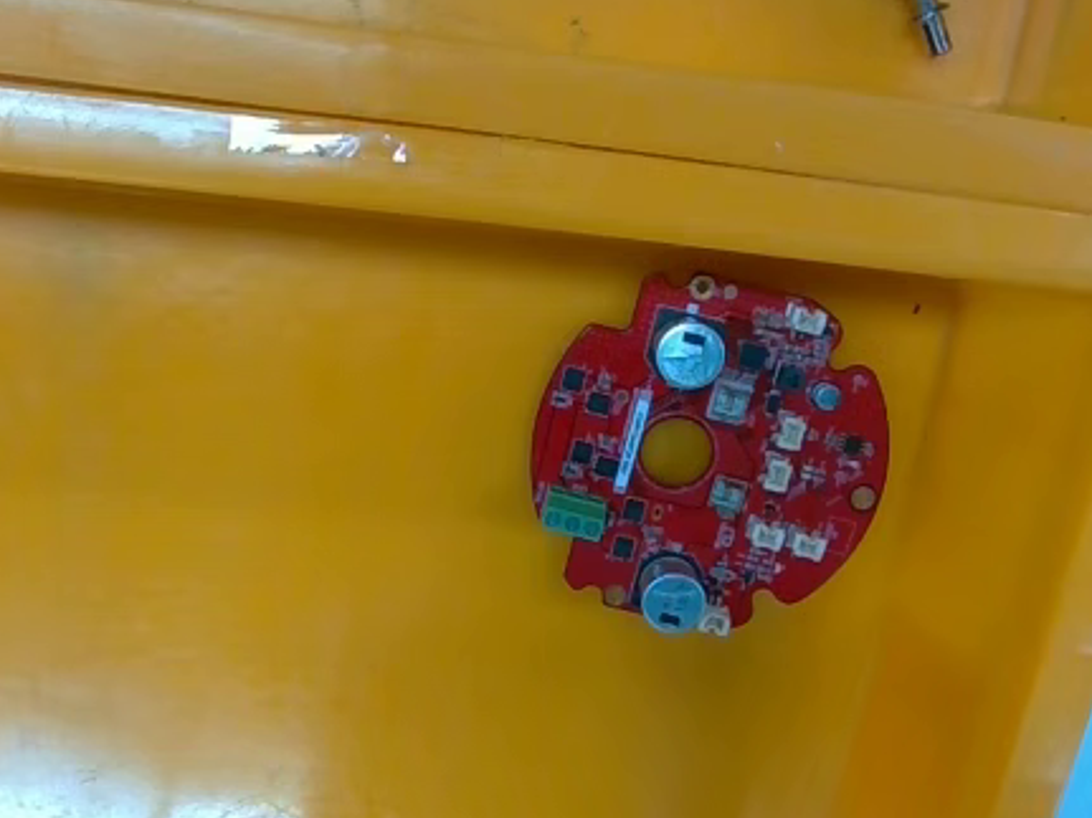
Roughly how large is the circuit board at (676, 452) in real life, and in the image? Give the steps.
True size ~ 9.2 cm
Endpoints: (538, 422), (880, 496)
Size in the image = sqrt((880 - 538)**2 + (496 - 422)**2) = 350 px
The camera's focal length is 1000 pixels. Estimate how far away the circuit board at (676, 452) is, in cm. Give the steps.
Distance = focal length * true size / size in the image = 1000 * 9.2 / 350 = 26.3 cm
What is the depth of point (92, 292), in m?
0.243
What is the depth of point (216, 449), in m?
0.258
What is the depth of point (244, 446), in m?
0.258
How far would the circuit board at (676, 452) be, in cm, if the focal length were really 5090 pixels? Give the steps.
Distance = focal length * true size / size in the image = 5090 * 9.2 / 350 = 133.8 cm
